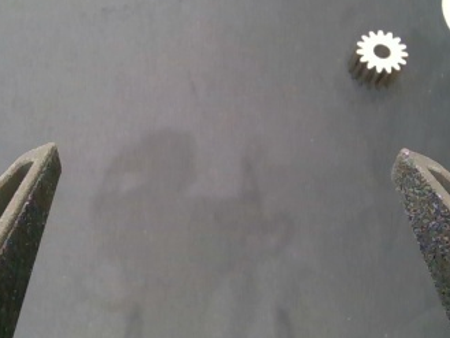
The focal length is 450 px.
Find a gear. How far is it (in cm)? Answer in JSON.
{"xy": [379, 56], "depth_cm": 38.3}
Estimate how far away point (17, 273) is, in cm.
9.2
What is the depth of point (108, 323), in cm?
32.1
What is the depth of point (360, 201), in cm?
35.1
